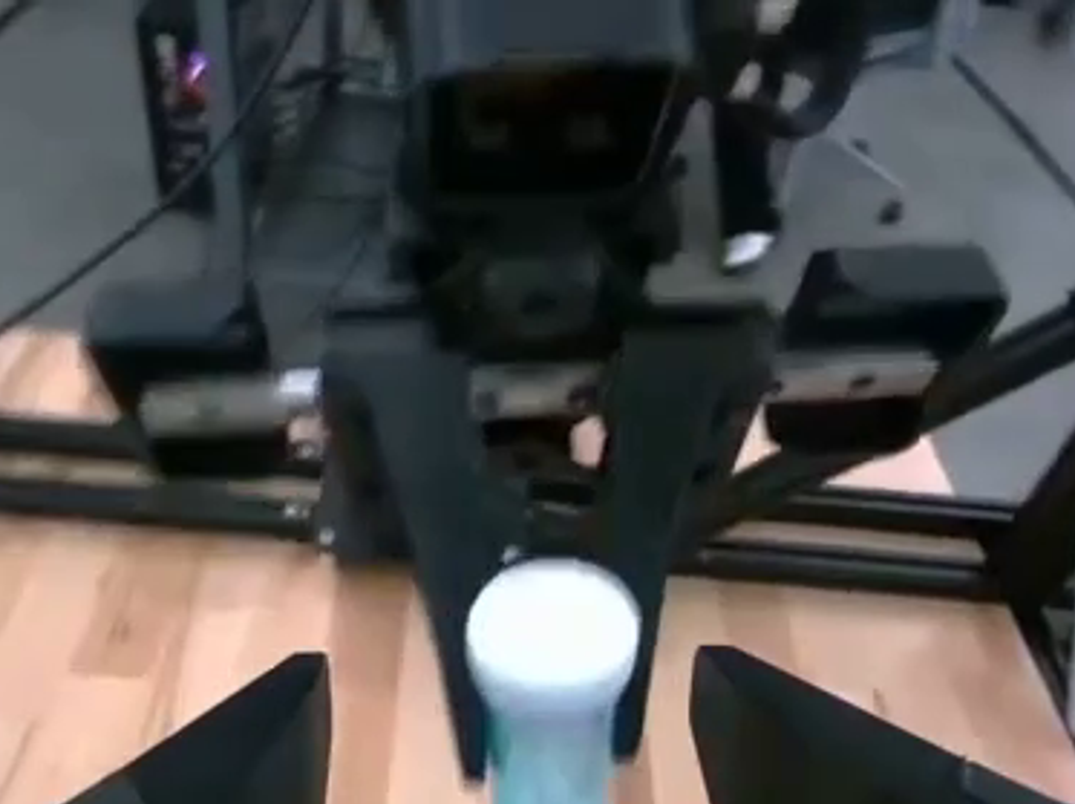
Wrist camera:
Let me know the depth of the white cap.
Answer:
5.6 inches
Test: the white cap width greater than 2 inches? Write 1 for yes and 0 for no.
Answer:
0
